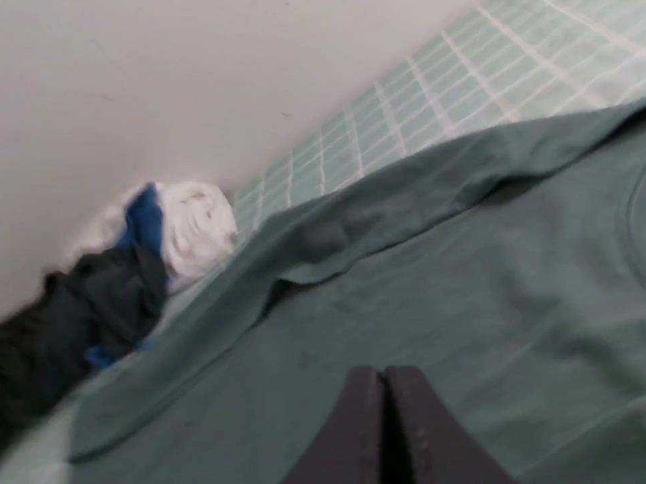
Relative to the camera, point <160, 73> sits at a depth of 0.746 m.
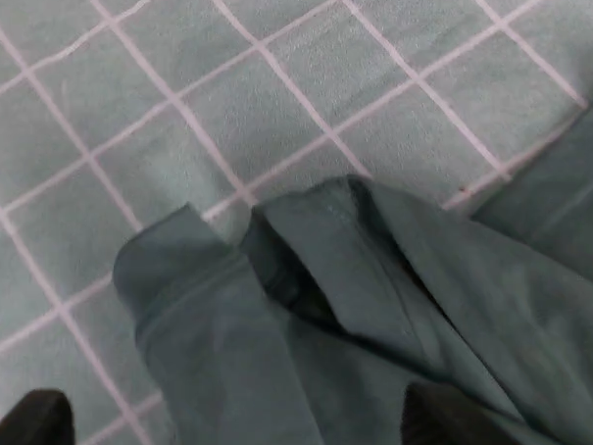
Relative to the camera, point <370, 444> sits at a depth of 0.261 m.
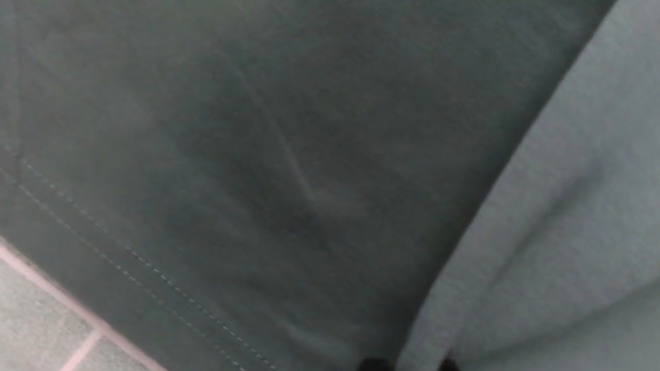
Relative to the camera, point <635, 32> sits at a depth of 0.163 m.
